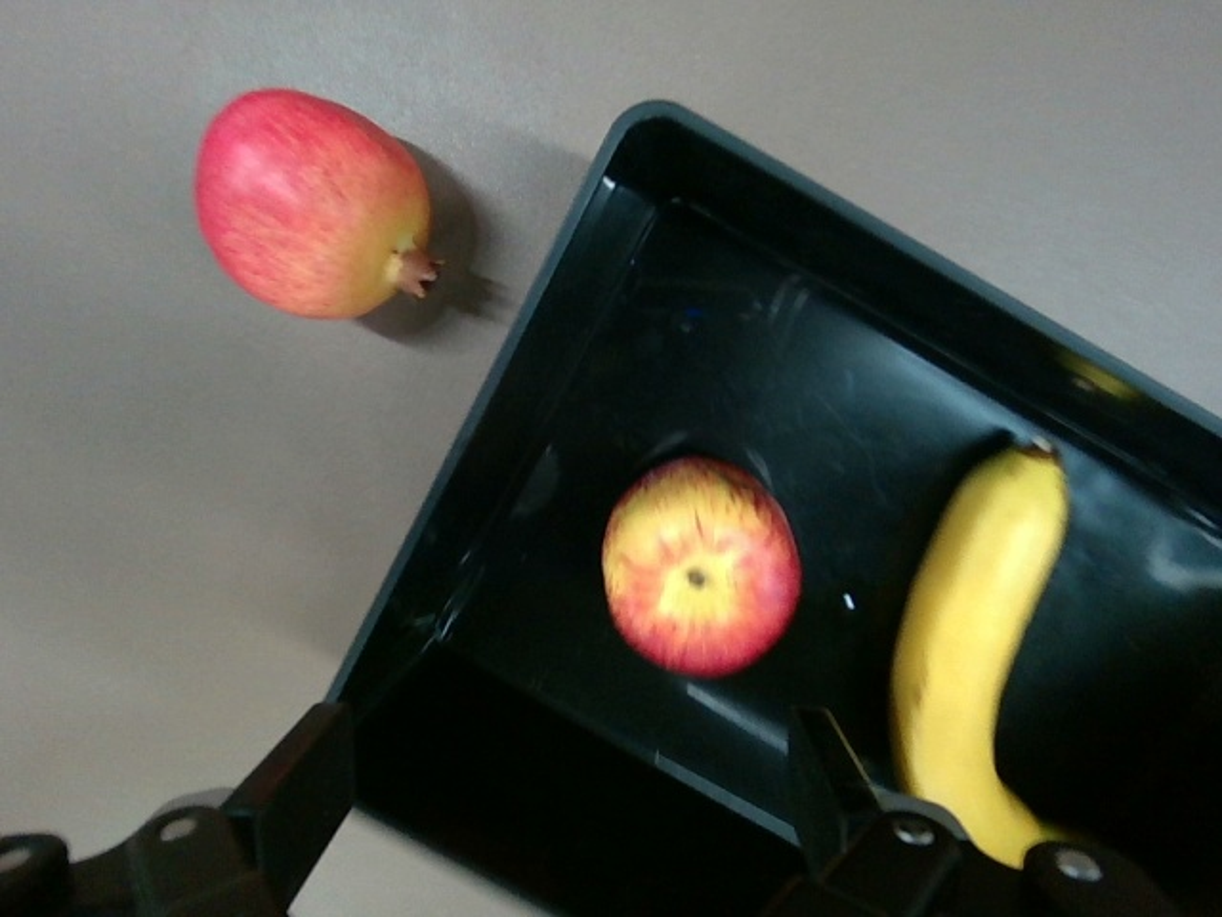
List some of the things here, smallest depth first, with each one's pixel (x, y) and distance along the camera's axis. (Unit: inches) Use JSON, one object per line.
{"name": "red yellow apple", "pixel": [314, 209], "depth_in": 9.2}
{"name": "red yellow apple", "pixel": [701, 564], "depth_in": 9.7}
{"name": "yellow banana", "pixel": [978, 585], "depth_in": 10.5}
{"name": "black plastic tray", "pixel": [697, 291], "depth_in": 11.5}

